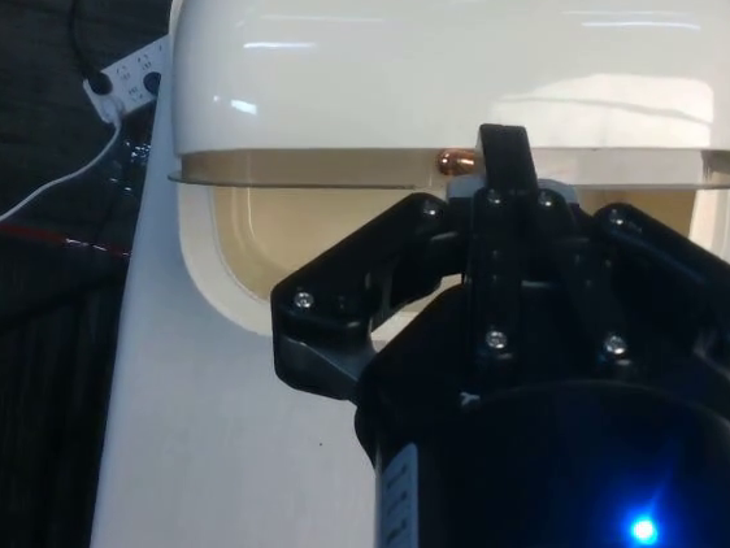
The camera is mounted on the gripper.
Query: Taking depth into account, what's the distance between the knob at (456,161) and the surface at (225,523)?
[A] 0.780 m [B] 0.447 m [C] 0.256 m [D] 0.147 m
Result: B
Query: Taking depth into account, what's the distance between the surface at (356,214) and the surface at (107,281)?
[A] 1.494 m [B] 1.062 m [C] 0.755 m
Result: C
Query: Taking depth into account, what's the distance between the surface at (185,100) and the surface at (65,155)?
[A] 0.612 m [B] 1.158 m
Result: B
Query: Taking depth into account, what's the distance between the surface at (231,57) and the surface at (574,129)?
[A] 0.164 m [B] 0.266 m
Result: A
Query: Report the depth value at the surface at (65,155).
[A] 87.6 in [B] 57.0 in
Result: B
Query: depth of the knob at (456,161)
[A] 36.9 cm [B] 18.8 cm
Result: A
